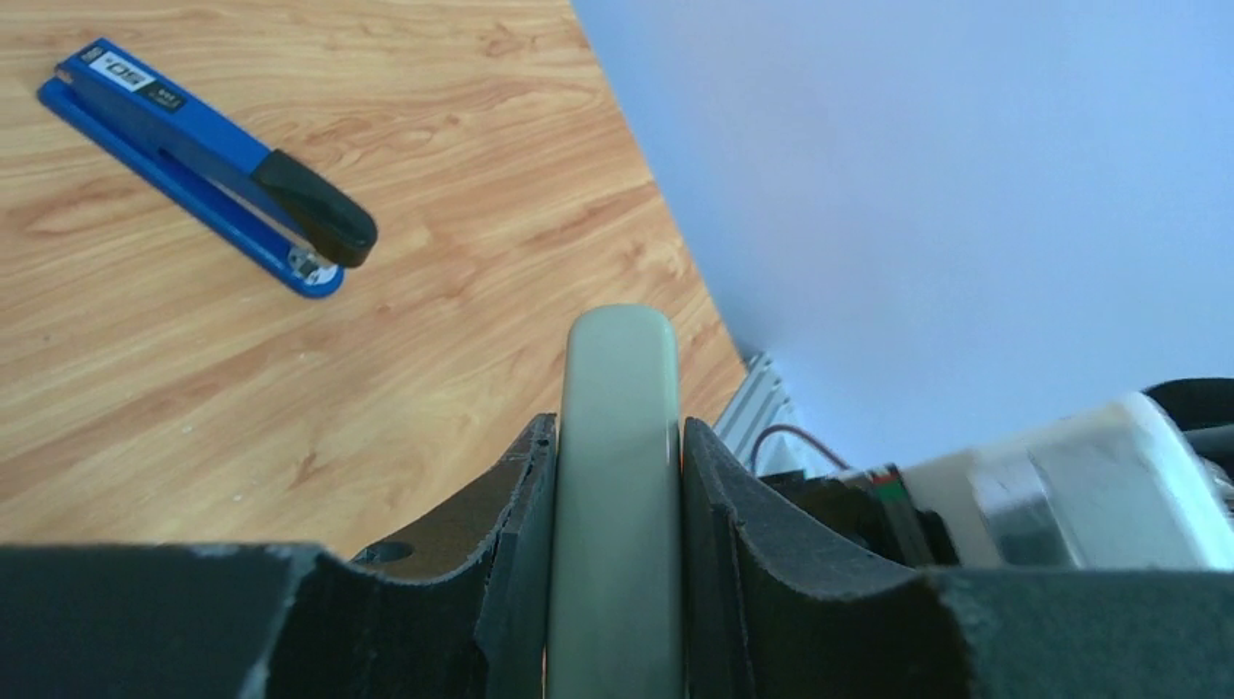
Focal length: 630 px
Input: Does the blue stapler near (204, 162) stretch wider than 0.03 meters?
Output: yes
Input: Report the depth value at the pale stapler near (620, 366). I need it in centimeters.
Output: approximately 14 centimeters
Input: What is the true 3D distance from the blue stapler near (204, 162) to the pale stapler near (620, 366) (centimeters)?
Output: approximately 28 centimeters
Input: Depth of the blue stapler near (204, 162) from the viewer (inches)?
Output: approximately 12 inches
